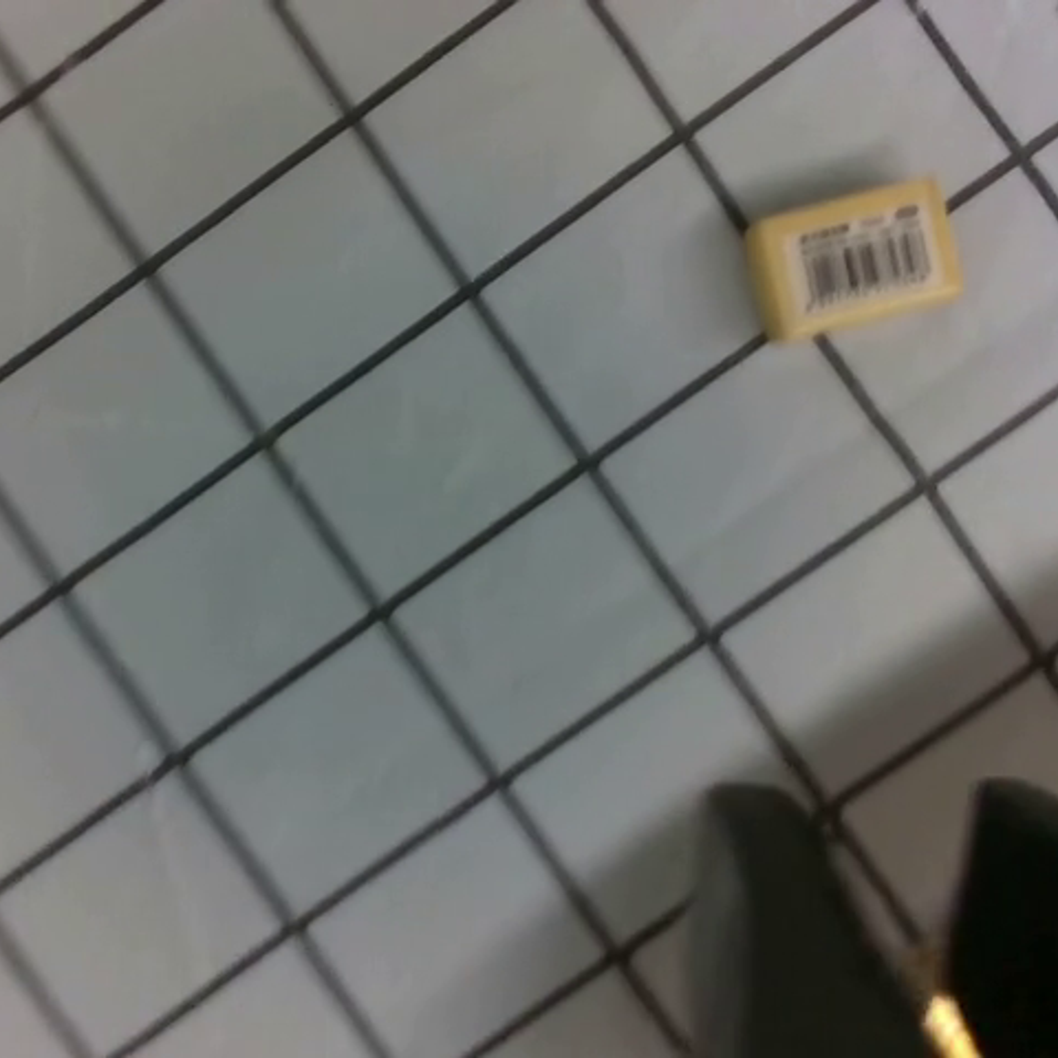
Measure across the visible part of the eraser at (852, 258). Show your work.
Physical span: about 2.3 cm
Edge pixels: (838, 200), (867, 320)
Span in the image = sqrt((867 - 838)^2 + (320 - 200)^2) = 123 px
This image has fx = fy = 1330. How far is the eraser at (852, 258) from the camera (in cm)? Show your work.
Distance = focal length * physical span / span in the image = 1330 * 2.3 / 123 = 24.9 cm
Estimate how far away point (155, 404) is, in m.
0.266
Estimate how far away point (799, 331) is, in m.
0.250
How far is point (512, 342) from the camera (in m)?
0.261
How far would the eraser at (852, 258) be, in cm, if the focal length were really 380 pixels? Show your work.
Distance = focal length * physical span / span in the image = 380 * 2.3 / 123 = 7.1 cm
